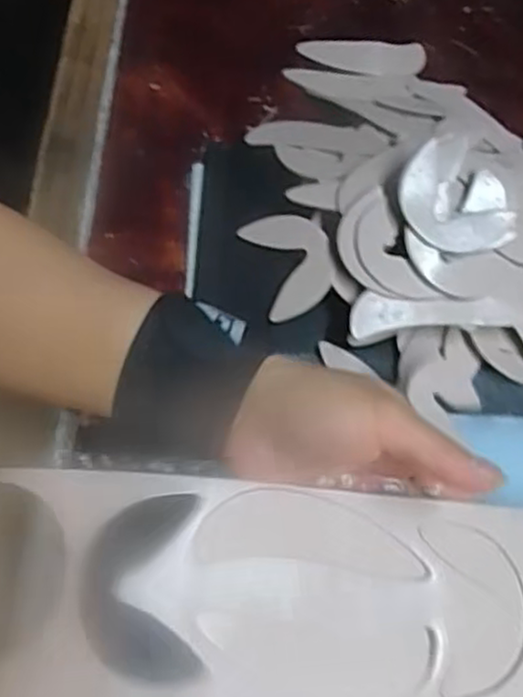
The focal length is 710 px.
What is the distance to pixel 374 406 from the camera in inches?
11.22

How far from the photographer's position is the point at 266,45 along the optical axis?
51.8 cm

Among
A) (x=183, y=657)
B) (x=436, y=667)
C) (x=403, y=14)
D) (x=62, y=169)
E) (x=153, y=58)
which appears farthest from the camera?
(x=403, y=14)

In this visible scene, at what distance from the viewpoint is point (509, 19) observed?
22.86 inches

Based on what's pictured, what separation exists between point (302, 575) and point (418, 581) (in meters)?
0.052

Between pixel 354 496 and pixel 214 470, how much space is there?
64mm

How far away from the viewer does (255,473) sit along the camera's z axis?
0.980ft

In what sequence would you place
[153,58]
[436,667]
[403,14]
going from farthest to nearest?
[403,14]
[153,58]
[436,667]

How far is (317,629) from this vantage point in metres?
0.303

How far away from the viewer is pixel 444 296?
1.342 feet

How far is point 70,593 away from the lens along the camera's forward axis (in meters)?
0.279

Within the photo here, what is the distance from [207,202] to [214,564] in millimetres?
245

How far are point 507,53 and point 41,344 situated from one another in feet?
1.494

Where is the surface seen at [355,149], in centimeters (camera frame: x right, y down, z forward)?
(6.1, -13.0, 46.1)

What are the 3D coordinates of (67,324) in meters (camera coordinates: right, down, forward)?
(-0.083, -0.010, 0.299)

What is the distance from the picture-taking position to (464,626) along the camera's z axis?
0.321m

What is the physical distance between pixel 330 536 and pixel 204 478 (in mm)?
61

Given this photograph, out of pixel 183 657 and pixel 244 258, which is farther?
pixel 244 258

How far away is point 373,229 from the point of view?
0.414 meters

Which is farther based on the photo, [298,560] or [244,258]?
[244,258]

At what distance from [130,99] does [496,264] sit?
26.7 centimetres

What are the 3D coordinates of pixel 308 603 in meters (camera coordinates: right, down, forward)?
(0.018, 0.103, 0.305)
